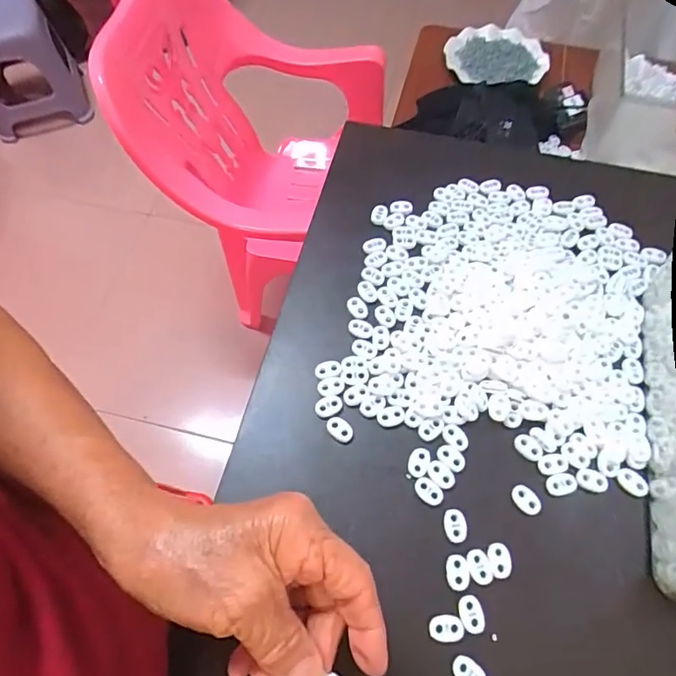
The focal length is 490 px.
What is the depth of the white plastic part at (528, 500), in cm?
36.5
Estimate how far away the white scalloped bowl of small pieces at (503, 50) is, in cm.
91.9
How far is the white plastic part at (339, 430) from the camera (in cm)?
39.2
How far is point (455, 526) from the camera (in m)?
0.355
